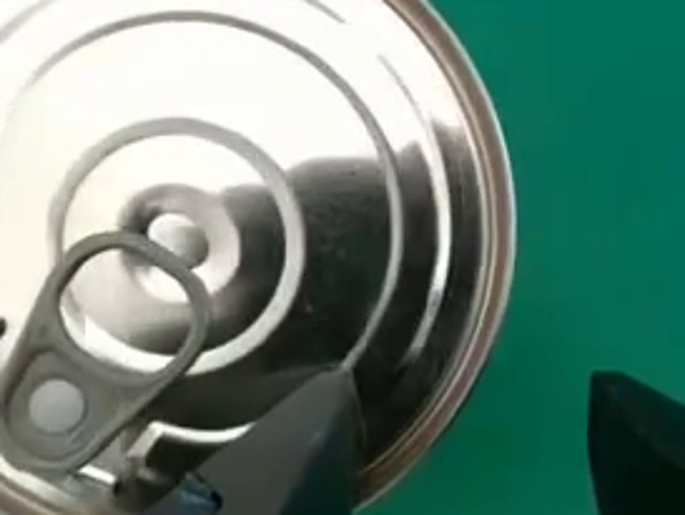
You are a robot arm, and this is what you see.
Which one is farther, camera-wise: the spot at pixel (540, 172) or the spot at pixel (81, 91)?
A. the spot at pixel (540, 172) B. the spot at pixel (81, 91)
A.
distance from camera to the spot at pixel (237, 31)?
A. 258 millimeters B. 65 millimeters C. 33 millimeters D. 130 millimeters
D.
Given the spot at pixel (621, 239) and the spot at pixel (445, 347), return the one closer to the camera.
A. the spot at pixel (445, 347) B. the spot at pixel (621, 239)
A.
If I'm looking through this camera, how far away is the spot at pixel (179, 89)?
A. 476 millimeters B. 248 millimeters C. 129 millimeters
C.
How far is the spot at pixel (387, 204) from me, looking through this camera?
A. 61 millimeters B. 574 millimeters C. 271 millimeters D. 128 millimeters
D.
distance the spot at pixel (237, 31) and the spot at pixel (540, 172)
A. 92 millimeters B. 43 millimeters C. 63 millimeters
C.
